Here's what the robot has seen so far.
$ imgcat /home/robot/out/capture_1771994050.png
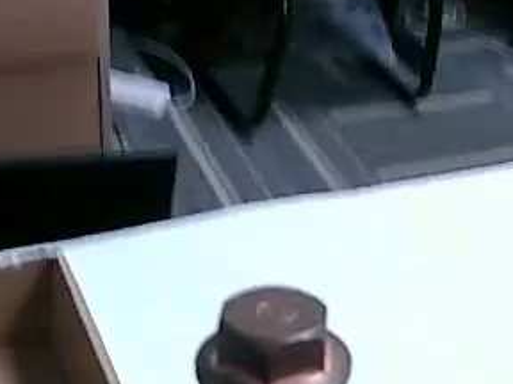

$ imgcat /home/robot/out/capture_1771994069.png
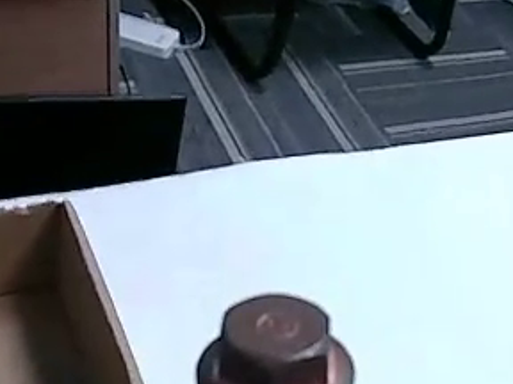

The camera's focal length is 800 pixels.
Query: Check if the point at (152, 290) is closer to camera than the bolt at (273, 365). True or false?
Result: false
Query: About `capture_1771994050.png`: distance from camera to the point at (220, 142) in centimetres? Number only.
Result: 203
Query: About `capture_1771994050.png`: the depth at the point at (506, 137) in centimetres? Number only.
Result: 217
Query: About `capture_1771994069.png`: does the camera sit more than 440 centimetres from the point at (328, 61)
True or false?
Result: false
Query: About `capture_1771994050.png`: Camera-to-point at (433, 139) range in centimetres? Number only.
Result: 213
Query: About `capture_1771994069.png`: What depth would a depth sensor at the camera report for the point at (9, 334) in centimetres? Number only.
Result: 38
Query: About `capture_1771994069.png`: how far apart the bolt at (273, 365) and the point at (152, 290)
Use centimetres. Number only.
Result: 30
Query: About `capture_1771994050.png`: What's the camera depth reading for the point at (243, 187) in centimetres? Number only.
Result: 189
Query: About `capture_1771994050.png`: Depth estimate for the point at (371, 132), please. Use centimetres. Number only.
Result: 213
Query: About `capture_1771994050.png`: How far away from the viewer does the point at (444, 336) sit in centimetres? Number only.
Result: 42
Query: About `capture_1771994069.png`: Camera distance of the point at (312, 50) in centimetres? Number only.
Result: 220
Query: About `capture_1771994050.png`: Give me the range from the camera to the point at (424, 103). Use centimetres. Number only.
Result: 227
